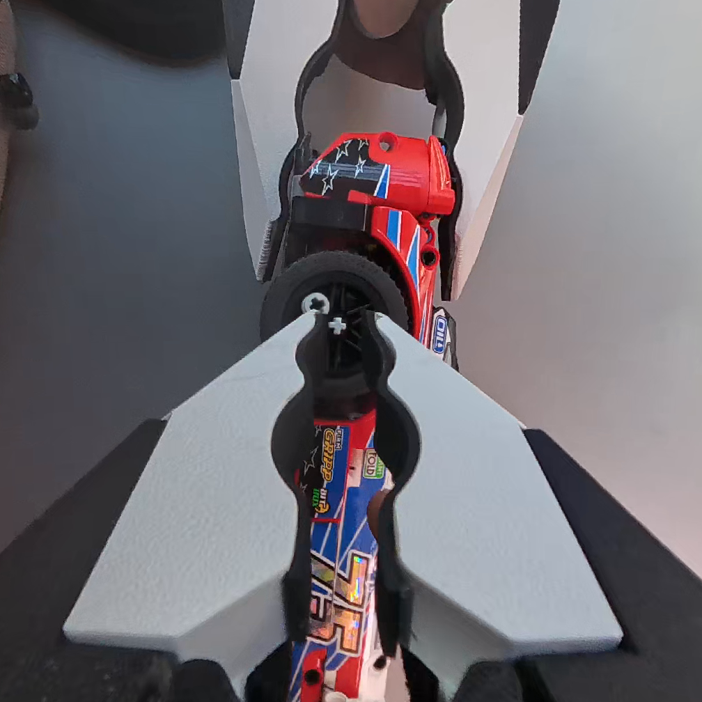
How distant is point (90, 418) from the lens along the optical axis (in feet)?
0.89

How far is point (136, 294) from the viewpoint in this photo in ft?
0.90

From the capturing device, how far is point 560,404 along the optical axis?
32.1 cm

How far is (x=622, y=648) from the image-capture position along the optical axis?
0.202 feet

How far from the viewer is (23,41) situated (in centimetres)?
26.0

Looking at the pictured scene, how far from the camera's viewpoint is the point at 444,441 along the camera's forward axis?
92 millimetres

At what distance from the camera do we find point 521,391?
1.037 feet

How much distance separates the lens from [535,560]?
0.234ft

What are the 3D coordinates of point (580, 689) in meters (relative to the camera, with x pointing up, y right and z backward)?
(-0.036, 0.024, -0.058)

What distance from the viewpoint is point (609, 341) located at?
32.6 centimetres
